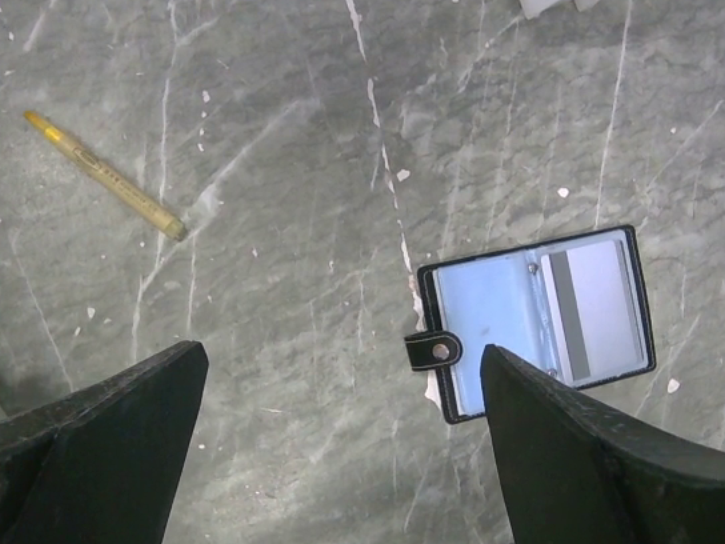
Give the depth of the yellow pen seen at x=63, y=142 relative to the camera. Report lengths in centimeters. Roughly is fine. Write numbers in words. Twenty-nine centimetres.
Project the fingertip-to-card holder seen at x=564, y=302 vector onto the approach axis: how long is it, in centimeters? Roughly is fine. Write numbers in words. Fourteen centimetres.
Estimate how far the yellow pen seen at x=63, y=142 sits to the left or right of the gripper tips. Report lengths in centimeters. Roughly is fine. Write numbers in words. Left: seventeen centimetres.
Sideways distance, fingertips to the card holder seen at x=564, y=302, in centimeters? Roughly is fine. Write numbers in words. Right: thirteen centimetres.
